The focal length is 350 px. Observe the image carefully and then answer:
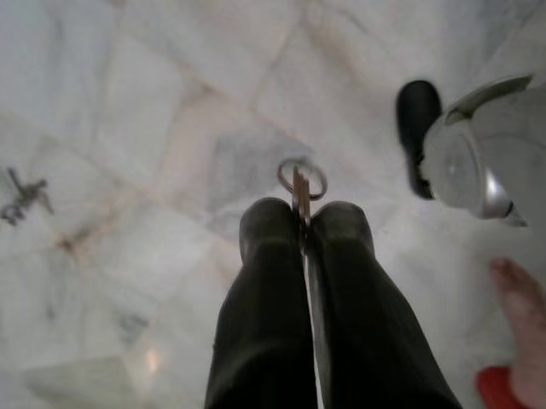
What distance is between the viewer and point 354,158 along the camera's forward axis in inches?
23.85

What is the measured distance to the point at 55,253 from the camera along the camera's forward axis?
78.7cm

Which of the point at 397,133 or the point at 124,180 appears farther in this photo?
the point at 124,180

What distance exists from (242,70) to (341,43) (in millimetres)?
168

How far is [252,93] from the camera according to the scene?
0.601m

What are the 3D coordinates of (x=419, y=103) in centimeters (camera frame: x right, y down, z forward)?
(23.5, -15.5, 55.6)

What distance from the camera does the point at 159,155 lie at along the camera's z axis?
65.9 centimetres

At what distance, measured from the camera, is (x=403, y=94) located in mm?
564

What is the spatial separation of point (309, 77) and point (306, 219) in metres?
0.535

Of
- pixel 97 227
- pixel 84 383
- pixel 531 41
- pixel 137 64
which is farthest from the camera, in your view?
pixel 84 383

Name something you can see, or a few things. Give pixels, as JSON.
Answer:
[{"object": "metal ring", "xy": [319, 196]}]

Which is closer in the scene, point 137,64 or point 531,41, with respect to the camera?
point 531,41

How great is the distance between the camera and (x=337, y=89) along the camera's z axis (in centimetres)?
58.5

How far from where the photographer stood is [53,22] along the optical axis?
0.626m

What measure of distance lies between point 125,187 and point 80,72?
224 mm

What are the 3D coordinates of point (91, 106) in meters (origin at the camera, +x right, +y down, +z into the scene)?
(-0.340, -0.176, 0.658)

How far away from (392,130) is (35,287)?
86.7cm

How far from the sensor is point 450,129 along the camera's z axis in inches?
11.07
